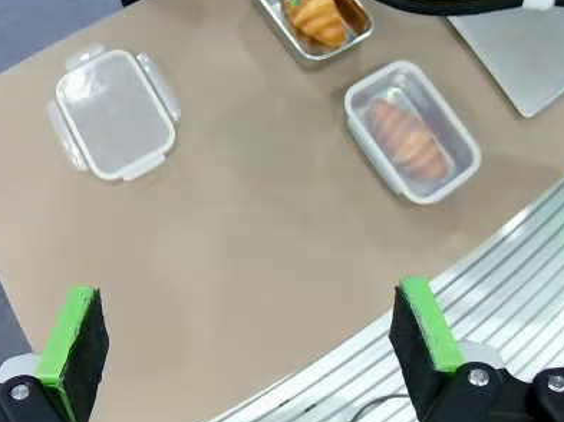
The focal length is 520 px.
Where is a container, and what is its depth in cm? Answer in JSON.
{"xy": [401, 82], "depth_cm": 74.2}
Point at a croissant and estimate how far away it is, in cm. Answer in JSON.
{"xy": [312, 10], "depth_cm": 73.2}
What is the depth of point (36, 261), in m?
0.666
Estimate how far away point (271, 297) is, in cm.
66.3
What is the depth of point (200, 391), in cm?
62.0
